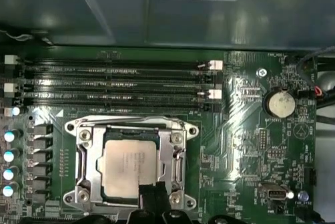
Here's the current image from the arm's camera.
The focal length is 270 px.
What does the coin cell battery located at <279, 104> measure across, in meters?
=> 0.023
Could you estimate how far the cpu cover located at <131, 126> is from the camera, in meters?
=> 0.202
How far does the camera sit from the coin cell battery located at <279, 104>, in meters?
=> 0.198
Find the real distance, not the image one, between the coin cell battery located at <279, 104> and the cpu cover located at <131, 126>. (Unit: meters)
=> 0.113
